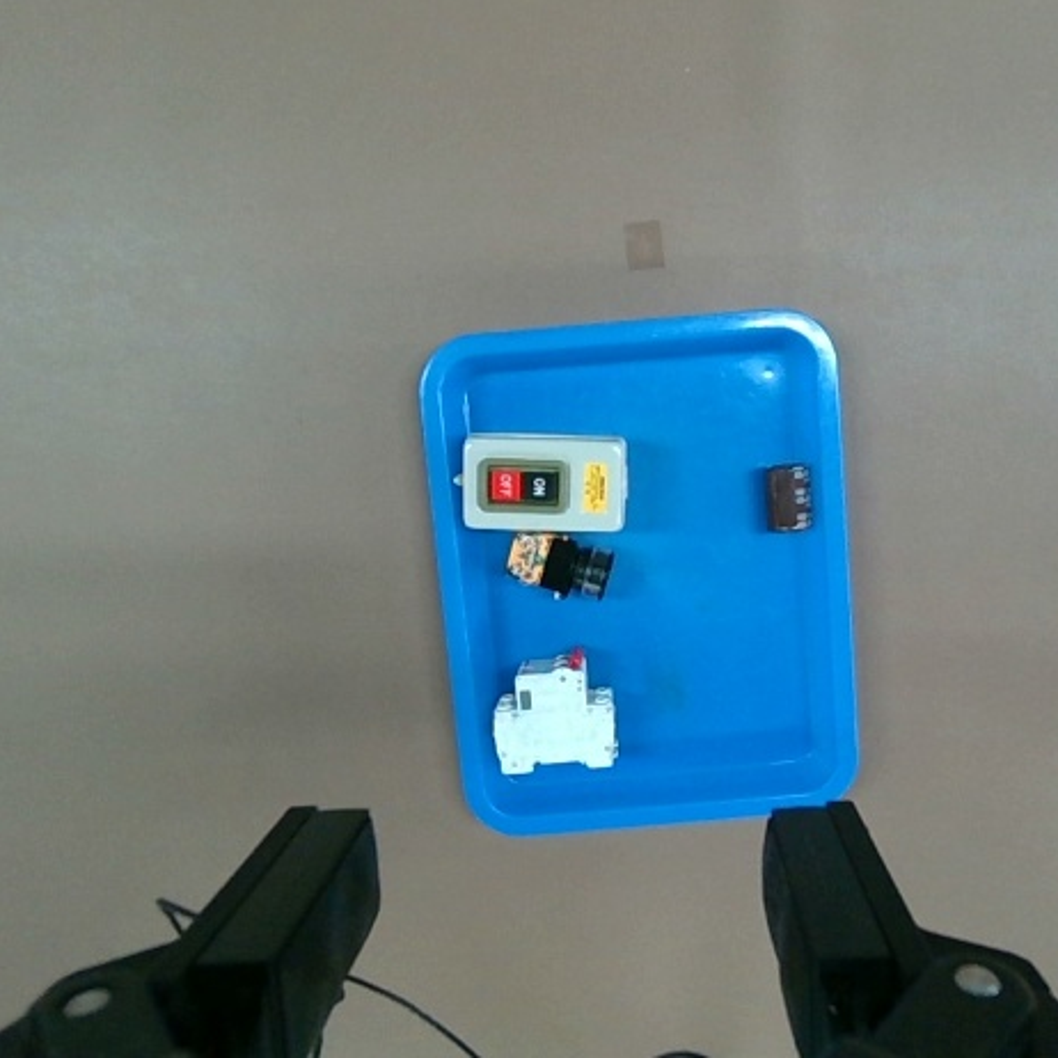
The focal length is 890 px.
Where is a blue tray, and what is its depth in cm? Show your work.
Pixel: (720, 644)
Edges: (623, 324), (665, 822)
Span in pixels = √((665 - 623)² + (822 - 324)²) = 500 px
Real span ≈ 32.7 cm
Depth = focal length × real span / span in pixels = 890 × 32.7 / 500 = 58.2 cm
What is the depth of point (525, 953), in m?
0.638
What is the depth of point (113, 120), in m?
0.561
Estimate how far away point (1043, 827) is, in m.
0.628
